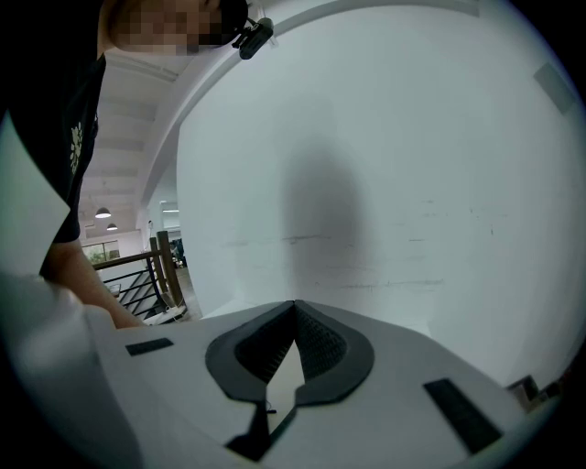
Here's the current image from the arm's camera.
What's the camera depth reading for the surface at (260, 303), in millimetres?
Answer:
555 mm
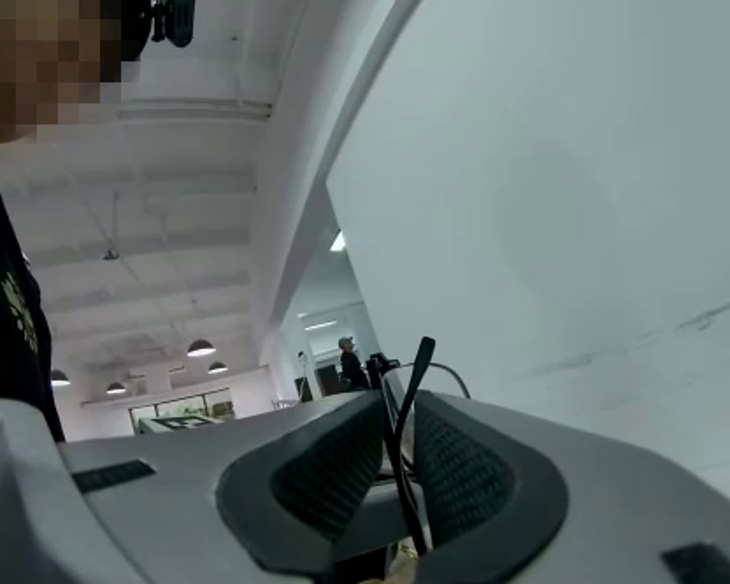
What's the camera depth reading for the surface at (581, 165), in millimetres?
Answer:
342 mm
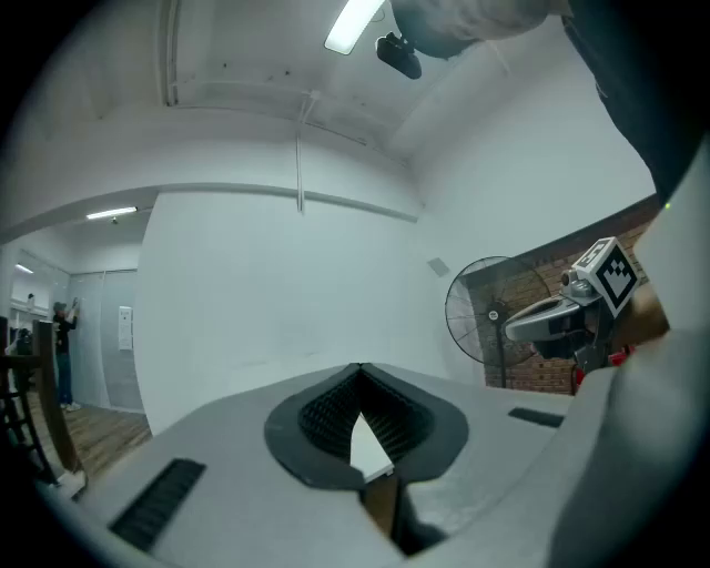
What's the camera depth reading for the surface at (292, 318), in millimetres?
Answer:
911 mm
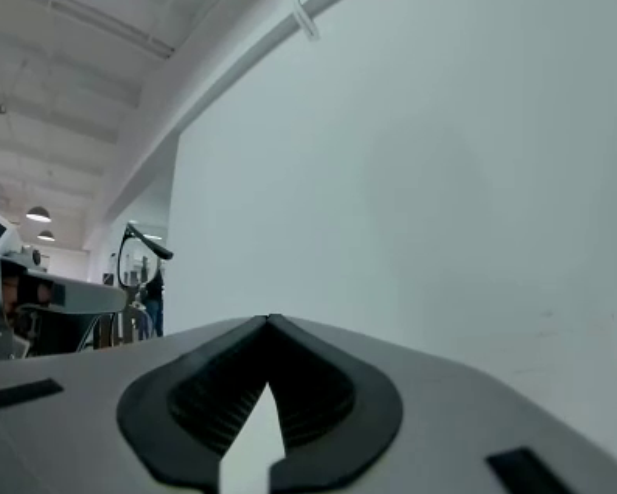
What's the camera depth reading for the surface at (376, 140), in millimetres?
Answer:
496 mm
